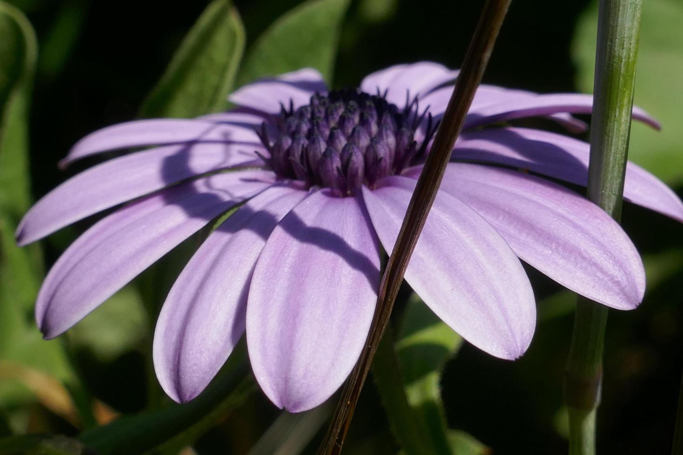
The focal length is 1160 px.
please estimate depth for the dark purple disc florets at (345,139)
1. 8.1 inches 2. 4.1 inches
2. 4.1 inches

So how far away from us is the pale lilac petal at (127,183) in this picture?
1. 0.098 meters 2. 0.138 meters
1. 0.098 meters

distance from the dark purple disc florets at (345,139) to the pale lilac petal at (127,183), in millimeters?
20 millimeters

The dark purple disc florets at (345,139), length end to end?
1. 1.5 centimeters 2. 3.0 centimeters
1. 1.5 centimeters

